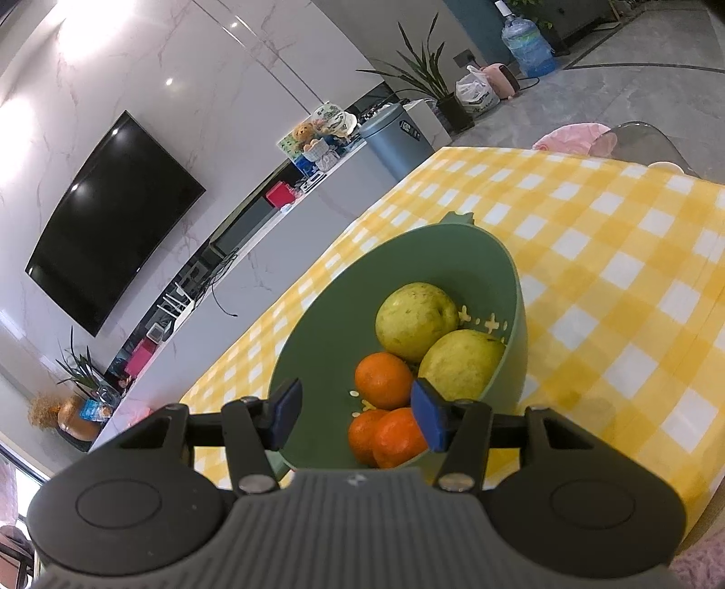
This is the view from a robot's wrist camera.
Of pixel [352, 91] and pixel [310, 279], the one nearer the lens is pixel [310, 279].
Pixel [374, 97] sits 174.8 cm from the camera.
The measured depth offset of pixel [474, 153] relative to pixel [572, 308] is 26.6 cm.
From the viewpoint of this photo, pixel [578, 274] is 22.5 cm away.
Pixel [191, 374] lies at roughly 181.6 cm from the camera.
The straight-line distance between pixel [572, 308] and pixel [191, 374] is 201.8 cm.
